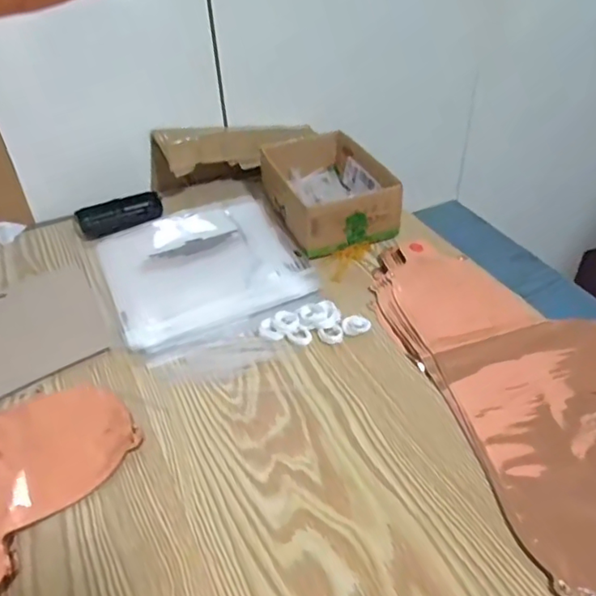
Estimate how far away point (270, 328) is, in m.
0.556
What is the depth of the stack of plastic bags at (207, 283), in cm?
65.3
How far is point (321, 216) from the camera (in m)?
0.681
